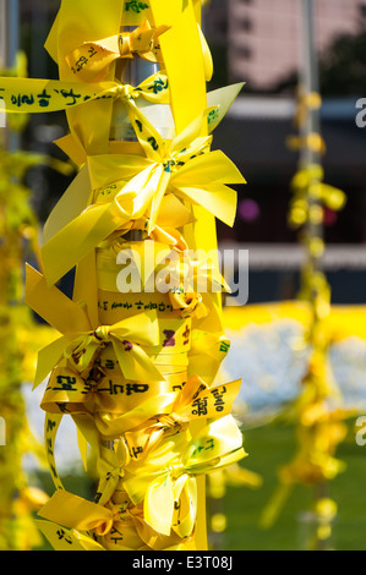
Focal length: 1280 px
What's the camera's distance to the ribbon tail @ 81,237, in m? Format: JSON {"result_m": 1.189}
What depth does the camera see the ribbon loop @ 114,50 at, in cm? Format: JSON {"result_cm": 122.3}
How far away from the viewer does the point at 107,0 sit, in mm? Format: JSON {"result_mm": 1229}
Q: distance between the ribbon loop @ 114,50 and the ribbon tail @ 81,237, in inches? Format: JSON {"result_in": 7.3}
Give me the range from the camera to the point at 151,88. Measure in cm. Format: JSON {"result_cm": 123.4}
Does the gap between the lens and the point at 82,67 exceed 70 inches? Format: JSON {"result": false}
